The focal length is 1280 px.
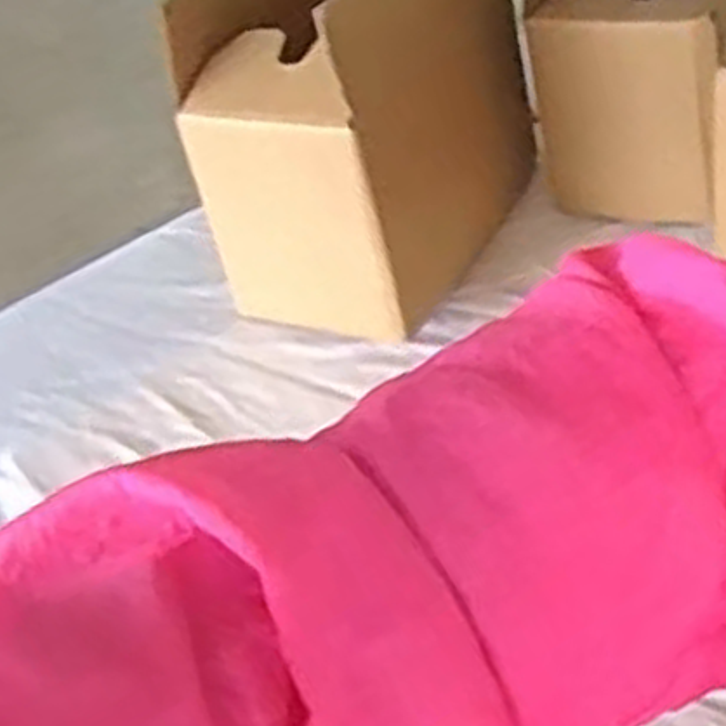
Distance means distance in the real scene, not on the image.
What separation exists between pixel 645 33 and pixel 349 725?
17.29 inches

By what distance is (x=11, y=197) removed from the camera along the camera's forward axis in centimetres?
207.0

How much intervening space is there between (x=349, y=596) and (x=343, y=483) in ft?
0.082

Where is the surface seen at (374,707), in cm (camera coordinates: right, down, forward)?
(0.3, 6.4, 24.6)

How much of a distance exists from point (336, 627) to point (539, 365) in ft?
0.264

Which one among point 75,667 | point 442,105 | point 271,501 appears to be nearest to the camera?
point 75,667

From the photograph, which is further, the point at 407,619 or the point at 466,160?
the point at 466,160

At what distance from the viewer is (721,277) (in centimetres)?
29.5

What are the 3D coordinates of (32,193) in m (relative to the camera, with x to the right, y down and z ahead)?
(-0.515, -0.268, 2.060)

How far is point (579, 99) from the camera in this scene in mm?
629

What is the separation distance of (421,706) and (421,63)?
0.432 metres

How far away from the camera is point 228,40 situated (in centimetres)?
60.9

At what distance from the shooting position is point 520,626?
267 millimetres

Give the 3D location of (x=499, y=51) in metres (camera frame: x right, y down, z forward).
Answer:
(0.074, -0.170, 0.684)

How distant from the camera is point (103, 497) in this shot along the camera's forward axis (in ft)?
0.884

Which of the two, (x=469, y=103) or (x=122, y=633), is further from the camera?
(x=469, y=103)

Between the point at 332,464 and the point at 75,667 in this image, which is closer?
the point at 75,667

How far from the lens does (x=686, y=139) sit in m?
0.624

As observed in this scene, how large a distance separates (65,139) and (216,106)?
160.7 centimetres

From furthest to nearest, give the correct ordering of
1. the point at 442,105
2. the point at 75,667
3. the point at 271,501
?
the point at 442,105 > the point at 271,501 > the point at 75,667

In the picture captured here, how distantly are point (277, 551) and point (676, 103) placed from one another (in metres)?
0.432

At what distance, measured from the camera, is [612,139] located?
63.6 centimetres

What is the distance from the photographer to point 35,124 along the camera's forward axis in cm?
213.5
